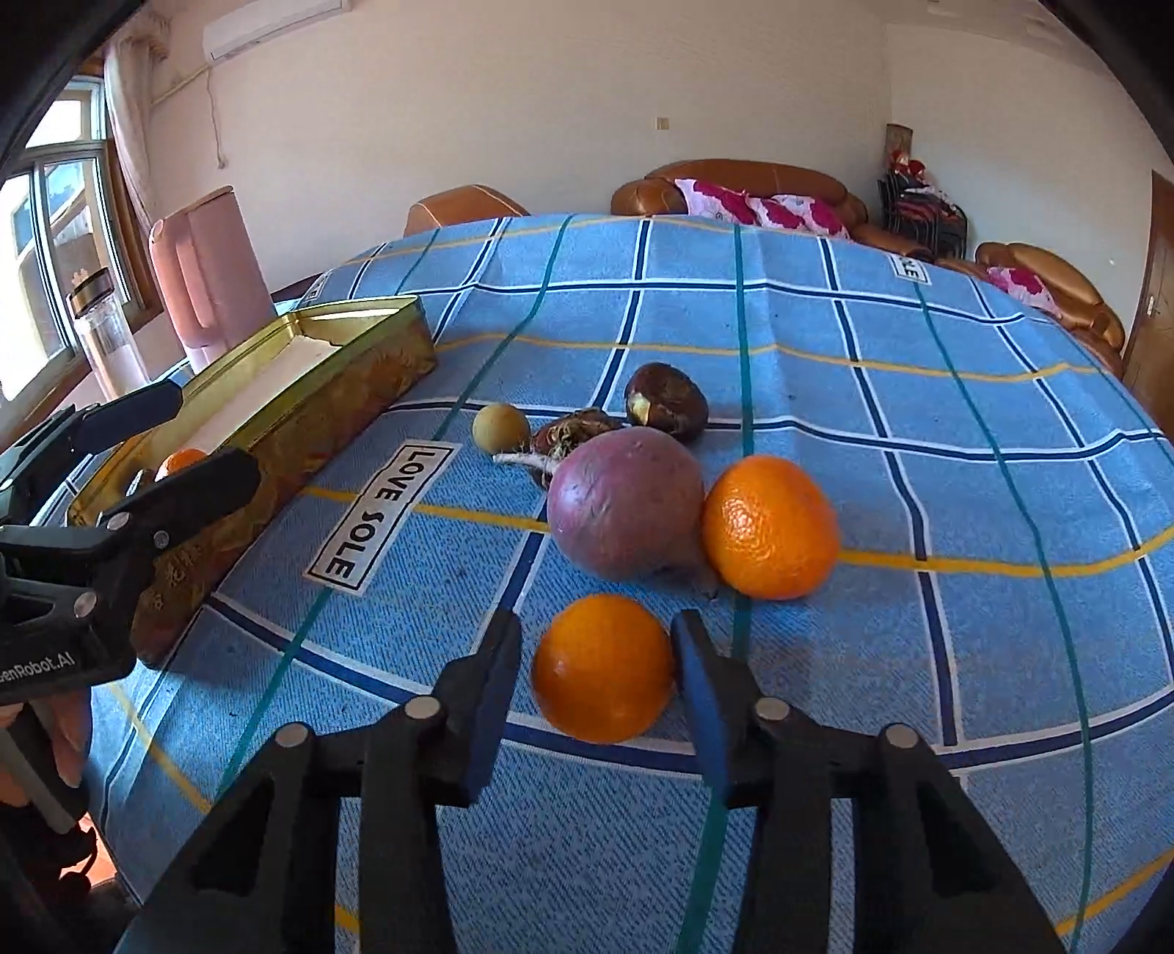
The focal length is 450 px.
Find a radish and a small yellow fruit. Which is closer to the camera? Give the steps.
Radish: pixel (625, 498), depth ≈ 12.6 cm
Small yellow fruit: pixel (499, 425), depth ≈ 19.7 cm
Comparison: 12.6 < 19.7
Closer: radish
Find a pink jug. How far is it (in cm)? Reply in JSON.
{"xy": [234, 306], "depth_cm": 36.2}
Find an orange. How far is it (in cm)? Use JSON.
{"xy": [768, 525], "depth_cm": 12.3}
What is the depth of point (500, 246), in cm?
36.8
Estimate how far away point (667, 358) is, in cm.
26.4
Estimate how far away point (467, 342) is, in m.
0.30
